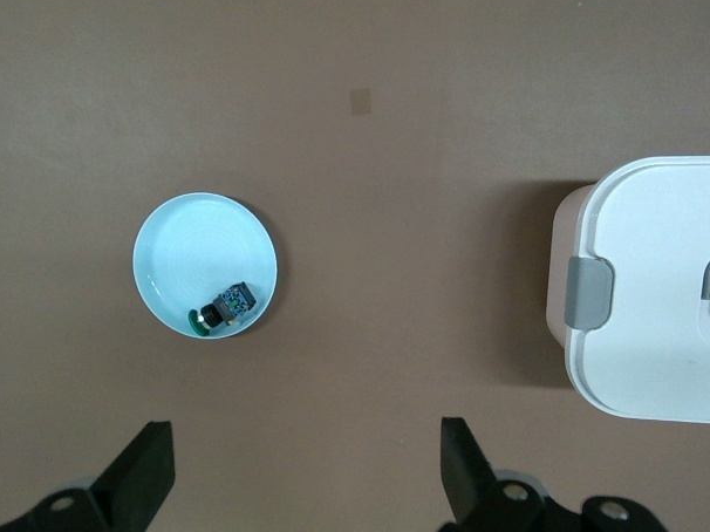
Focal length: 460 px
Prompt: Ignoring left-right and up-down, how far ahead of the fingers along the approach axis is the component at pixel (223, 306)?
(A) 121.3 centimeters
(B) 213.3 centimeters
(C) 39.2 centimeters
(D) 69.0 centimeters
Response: C

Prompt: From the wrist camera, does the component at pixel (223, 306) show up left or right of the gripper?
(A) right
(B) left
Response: B

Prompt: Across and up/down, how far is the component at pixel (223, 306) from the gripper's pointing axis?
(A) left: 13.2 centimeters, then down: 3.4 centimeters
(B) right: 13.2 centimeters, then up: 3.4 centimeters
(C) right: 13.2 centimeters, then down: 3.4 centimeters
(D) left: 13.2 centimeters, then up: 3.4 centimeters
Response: A

